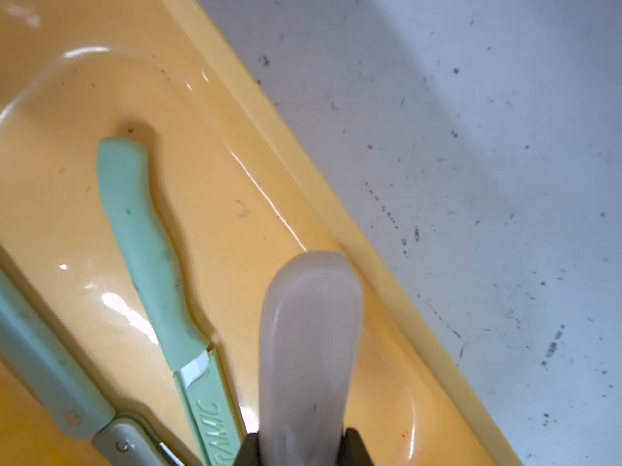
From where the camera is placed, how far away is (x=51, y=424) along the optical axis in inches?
5.64

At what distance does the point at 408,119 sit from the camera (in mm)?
139

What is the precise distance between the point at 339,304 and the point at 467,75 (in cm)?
10.8

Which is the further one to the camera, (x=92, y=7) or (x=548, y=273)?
(x=548, y=273)

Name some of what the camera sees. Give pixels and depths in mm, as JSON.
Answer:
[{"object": "mint-green knife", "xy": [147, 251], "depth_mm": 129}, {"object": "pale pinkish-white fruit knife", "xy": [311, 328], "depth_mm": 76}, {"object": "grey-green folding knife", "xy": [15, 320], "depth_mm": 131}]

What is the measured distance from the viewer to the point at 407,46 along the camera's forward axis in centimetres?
13.6

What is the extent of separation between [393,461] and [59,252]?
6.81 inches

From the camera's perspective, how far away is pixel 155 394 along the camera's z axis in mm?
148

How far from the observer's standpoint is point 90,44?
0.13m

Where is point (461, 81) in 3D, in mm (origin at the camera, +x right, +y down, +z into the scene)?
(57, -53, 139)

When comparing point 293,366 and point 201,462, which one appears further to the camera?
point 201,462

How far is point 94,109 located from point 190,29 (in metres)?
0.09

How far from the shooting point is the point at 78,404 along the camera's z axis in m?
0.14

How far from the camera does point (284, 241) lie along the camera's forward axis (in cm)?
14.2

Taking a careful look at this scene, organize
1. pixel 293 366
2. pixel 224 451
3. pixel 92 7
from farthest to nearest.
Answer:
pixel 224 451
pixel 92 7
pixel 293 366

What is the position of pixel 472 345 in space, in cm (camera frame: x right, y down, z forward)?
(7.2, 4.7, 15.5)

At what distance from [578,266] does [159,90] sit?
0.18m

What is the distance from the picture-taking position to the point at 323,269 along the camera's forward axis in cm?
7.5
